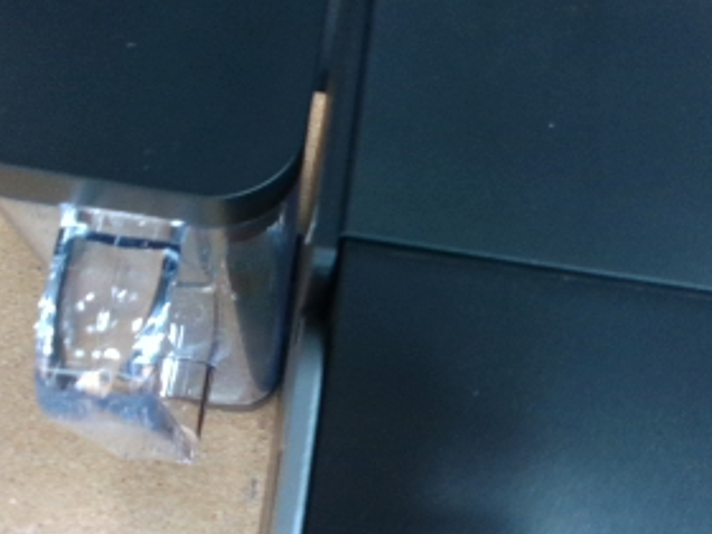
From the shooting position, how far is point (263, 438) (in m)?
0.443

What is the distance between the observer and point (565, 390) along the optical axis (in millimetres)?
155

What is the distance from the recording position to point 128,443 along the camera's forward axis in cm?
23.2

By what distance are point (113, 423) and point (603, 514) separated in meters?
0.116

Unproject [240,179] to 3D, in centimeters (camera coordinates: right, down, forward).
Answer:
(-2.4, -1.8, 16.1)

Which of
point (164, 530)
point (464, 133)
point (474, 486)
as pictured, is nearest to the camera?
point (474, 486)

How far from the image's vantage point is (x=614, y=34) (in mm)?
187

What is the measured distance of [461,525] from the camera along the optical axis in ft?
0.474

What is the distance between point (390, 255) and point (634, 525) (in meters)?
0.070

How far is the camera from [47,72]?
163mm

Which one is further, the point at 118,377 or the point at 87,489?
the point at 87,489

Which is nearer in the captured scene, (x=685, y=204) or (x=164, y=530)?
(x=685, y=204)

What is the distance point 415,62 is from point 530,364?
0.239 feet

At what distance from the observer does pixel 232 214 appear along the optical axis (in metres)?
0.168

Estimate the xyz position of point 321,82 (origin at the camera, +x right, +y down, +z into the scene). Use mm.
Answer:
(-8, -42, 176)

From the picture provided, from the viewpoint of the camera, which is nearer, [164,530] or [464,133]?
[464,133]

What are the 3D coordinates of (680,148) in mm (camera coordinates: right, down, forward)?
(75, -27, 179)

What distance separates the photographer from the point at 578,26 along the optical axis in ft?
0.613

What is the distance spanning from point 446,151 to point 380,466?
69mm

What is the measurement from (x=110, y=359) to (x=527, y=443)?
9.6cm

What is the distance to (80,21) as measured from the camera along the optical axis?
0.552ft

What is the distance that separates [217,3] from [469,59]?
5.8 cm

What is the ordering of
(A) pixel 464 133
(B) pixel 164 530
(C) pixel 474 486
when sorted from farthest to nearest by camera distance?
(B) pixel 164 530 → (A) pixel 464 133 → (C) pixel 474 486
